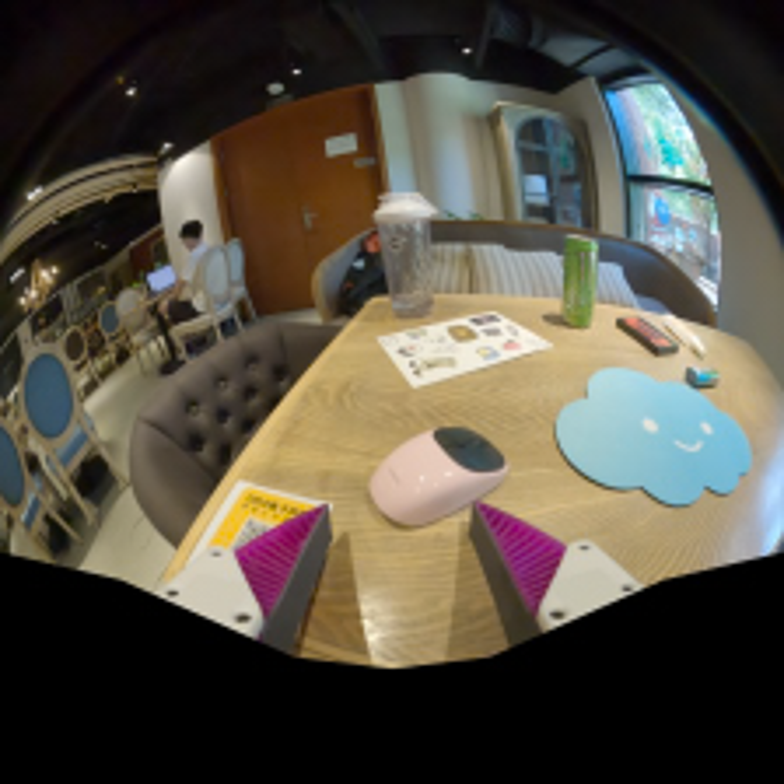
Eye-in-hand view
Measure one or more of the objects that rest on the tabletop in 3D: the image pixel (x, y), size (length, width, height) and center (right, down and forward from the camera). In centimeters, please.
1. pink computer mouse: [442, 470]; [9.3, 5.8, 3.2]; [3.4, 6.2, 21.4] cm

